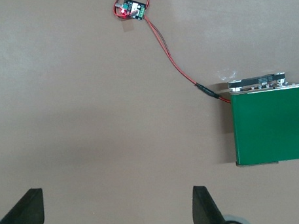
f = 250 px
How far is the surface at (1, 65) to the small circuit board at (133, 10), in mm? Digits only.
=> 335
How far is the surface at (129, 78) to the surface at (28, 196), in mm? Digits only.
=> 456
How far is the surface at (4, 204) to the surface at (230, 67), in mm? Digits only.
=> 657
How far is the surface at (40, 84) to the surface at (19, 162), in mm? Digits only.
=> 207
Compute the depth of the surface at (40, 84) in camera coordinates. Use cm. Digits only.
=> 58.1
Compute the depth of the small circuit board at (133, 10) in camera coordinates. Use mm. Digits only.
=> 534
